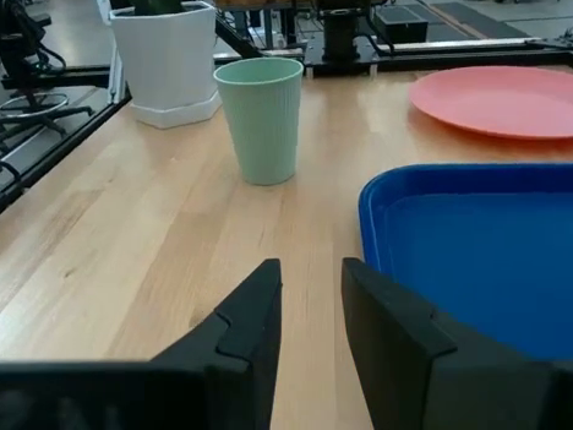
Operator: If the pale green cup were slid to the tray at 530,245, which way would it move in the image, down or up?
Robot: down
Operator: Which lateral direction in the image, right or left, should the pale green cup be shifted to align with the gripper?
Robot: right
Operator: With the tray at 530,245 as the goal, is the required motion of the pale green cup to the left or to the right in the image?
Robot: right
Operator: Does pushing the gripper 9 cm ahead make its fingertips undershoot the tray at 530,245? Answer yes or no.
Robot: yes
